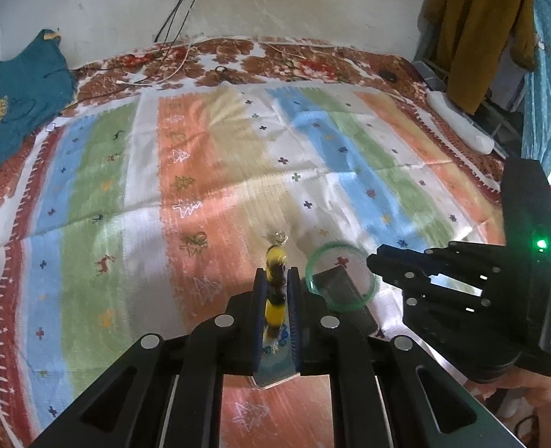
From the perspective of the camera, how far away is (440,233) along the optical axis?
0.404 m

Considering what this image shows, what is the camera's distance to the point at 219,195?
14.25 inches

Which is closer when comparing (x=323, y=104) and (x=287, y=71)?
(x=323, y=104)

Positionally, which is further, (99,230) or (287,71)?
(287,71)

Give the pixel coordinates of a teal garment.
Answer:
[27, 94]

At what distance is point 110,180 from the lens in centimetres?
35.2

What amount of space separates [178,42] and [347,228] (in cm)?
92.7

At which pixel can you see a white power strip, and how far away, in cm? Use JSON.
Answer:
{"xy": [459, 121], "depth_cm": 73.2}

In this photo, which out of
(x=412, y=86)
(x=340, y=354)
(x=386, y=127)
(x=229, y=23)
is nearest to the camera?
(x=340, y=354)

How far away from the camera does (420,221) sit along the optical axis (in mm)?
415

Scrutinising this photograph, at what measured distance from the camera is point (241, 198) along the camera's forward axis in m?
0.378

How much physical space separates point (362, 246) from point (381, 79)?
0.898 meters

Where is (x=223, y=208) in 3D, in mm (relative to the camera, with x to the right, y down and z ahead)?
(-80, -24, 363)

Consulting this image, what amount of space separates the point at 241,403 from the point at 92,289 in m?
0.239

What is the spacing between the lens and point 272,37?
0.791 meters

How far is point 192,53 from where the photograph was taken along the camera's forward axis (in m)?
0.682

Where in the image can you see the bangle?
(340, 277)

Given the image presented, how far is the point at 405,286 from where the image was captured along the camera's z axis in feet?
0.473

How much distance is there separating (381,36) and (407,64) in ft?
0.654

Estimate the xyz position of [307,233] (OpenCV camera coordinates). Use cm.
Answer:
(4.9, 1.4, 36.1)
